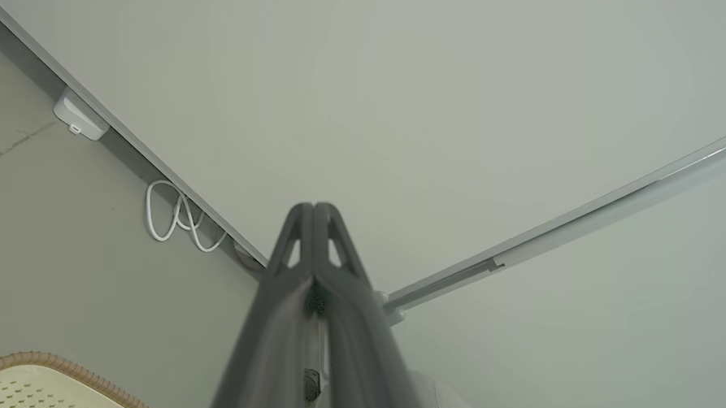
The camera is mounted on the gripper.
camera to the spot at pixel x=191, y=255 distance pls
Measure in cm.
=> 79.3 cm
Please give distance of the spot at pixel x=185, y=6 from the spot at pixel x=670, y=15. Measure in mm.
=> 765 mm
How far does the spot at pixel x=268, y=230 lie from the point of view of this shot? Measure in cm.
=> 84.1 cm
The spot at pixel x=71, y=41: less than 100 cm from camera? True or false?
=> true
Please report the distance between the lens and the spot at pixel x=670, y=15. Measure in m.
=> 0.643 m
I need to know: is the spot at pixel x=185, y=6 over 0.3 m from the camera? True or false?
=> true
